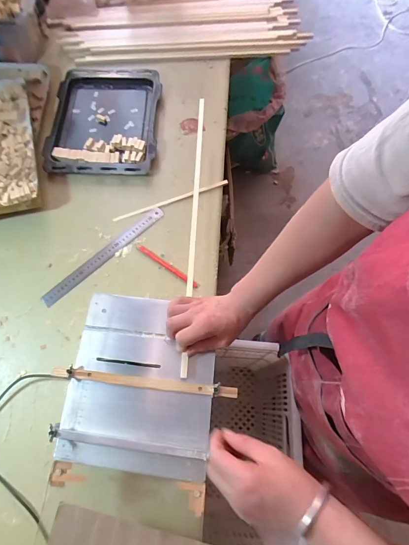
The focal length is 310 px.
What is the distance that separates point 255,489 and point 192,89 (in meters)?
0.939

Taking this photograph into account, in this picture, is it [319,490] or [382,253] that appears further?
[319,490]

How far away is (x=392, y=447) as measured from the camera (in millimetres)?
243

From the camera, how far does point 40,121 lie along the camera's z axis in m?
0.783

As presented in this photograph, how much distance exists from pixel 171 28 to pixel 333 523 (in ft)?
3.942

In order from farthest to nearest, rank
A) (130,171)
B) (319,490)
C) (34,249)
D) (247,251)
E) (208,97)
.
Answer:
(247,251)
(208,97)
(130,171)
(34,249)
(319,490)

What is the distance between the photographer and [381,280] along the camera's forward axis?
0.804 ft

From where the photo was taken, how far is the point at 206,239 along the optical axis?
2.344 ft

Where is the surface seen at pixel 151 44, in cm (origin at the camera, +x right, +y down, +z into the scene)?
(-15.9, -65.8, 92.4)

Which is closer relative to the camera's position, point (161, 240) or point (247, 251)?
point (161, 240)

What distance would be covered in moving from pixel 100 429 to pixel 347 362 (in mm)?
368

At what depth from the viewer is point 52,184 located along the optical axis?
28.96 inches

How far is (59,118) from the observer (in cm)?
81.1

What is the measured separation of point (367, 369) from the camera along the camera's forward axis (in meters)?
0.282

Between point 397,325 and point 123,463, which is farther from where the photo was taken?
point 123,463

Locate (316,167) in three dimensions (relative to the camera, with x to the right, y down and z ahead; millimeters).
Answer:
(641, -612, 1944)

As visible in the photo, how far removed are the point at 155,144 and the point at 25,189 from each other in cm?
32.5

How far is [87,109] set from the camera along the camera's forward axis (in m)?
0.842

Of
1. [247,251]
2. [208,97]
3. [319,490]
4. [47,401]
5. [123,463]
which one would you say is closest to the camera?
[319,490]

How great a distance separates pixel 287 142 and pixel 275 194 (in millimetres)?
404

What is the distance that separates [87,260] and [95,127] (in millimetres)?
385

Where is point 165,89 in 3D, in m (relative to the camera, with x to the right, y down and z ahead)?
(-0.114, -0.505, 0.881)

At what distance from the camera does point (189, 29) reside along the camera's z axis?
38.82 inches
